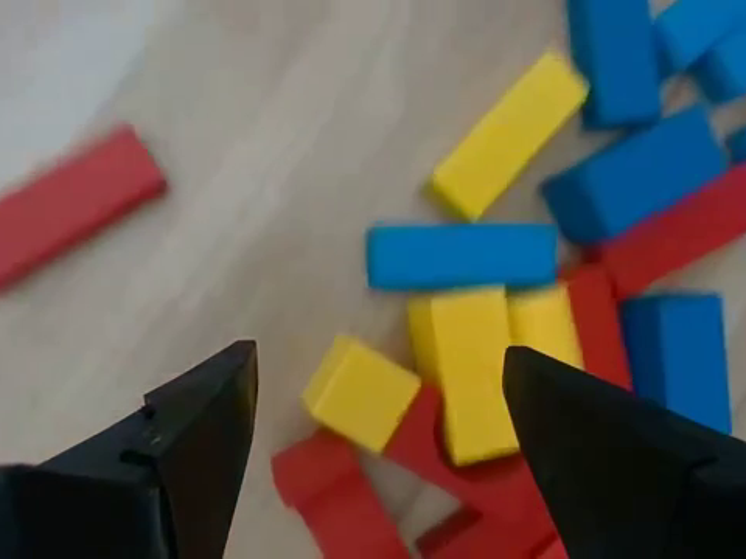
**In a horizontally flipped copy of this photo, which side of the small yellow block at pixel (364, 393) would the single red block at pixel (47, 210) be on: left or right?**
right

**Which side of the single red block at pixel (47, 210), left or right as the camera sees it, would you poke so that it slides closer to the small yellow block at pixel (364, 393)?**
left

